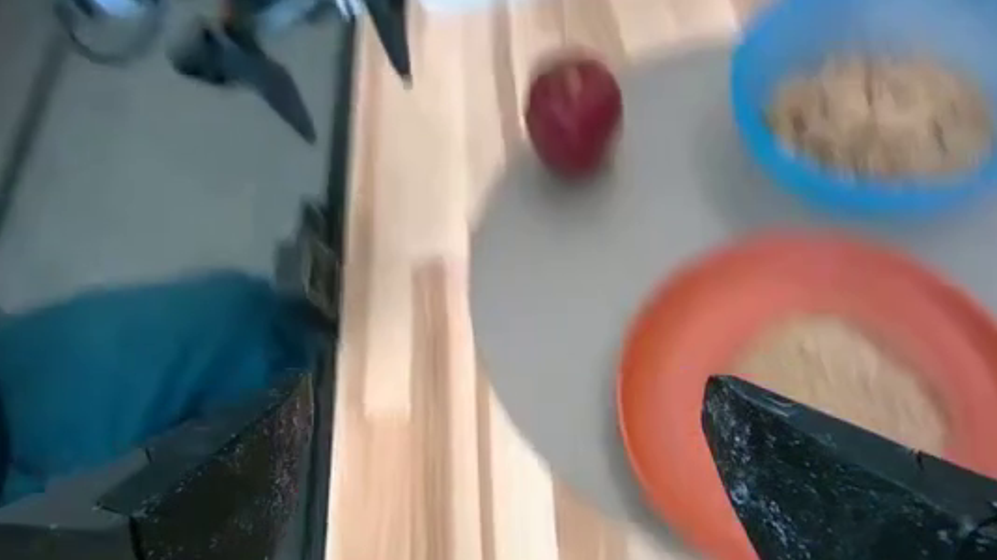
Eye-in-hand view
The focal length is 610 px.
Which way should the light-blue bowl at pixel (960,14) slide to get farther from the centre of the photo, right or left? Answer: right
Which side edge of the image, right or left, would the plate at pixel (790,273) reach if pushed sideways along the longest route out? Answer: left
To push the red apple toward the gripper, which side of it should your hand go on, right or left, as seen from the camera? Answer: right
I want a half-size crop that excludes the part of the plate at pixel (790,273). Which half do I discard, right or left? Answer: right
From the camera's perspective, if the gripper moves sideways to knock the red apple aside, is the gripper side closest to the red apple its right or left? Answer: right
